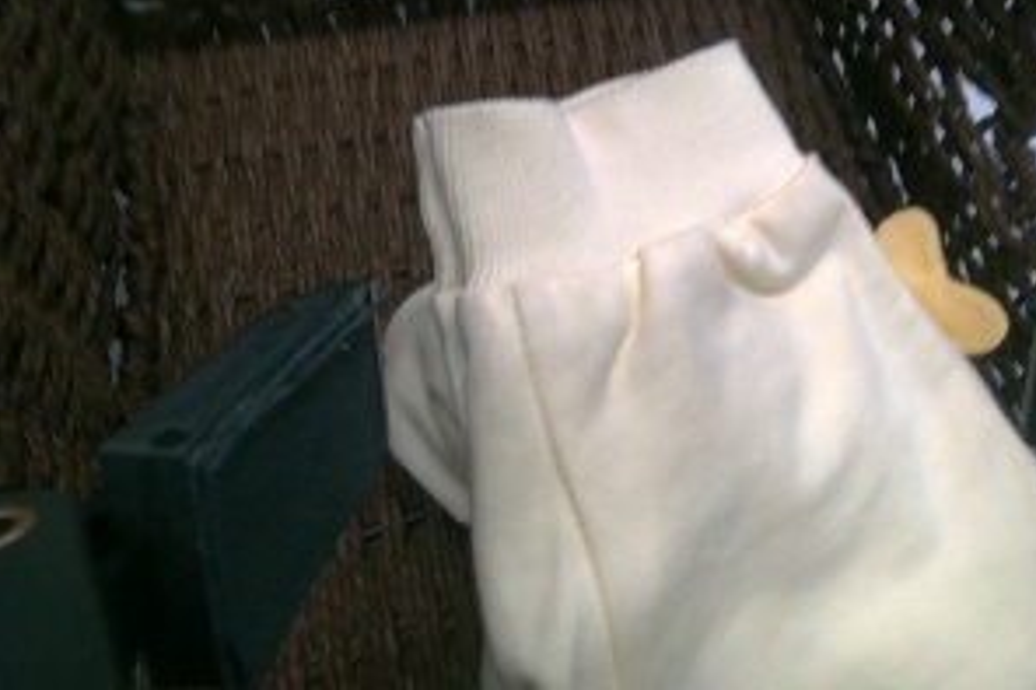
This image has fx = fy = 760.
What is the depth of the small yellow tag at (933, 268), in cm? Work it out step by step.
Actual size ≈ 4.7 cm
Opposite edges: (890, 214), (995, 346)
Apparent size = √((995 − 890)² + (346 − 214)²) = 169 px
Depth = focal length × actual size / apparent size = 760 × 4.7 / 169 = 21.1 cm
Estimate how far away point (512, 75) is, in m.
0.274
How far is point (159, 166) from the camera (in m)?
0.237
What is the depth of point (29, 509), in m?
0.058
